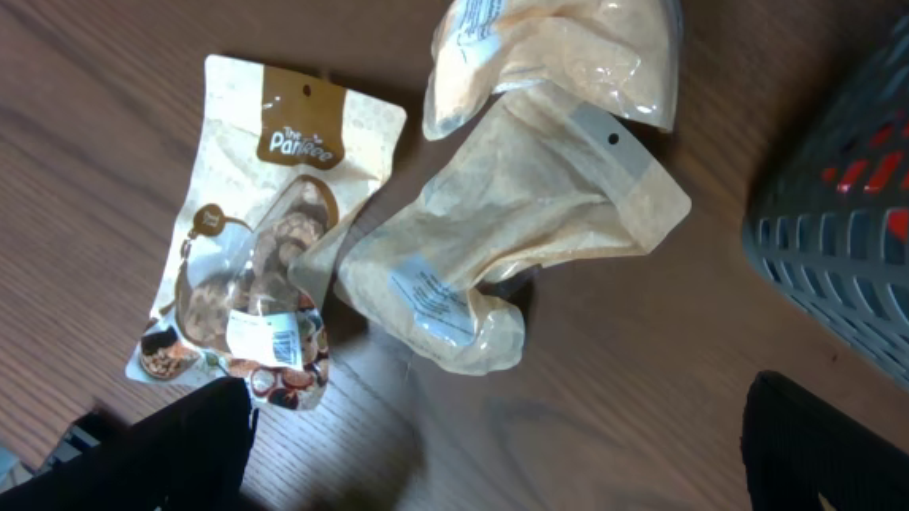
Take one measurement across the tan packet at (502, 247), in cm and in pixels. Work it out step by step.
True span ≈ 20.3 cm
Edges: (407, 342), (623, 127)
Span in pixels = √((623 − 407)² + (342 − 127)²) = 305 px
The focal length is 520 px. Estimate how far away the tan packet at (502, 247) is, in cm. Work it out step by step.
Distance from the camera = focal length × true span / span in pixels = 520 × 20.3 / 305 = 34.6 cm
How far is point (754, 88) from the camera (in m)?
0.38
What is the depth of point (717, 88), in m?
0.38
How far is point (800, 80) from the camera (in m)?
0.38
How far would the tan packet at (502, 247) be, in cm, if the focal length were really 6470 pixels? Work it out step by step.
Distance from the camera = focal length × true span / span in pixels = 6470 × 20.3 / 305 = 430.6 cm
